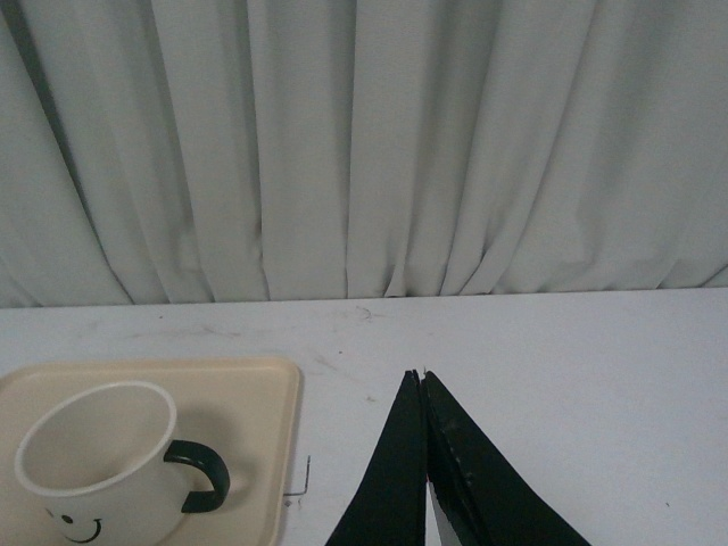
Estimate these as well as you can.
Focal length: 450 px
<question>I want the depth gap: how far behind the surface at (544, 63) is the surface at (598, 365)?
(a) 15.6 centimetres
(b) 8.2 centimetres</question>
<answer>(b)</answer>
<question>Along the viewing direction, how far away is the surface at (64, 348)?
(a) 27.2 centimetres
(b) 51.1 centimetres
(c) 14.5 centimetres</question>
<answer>(b)</answer>
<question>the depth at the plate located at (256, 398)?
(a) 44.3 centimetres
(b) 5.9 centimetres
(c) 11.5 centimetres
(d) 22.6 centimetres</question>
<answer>(a)</answer>
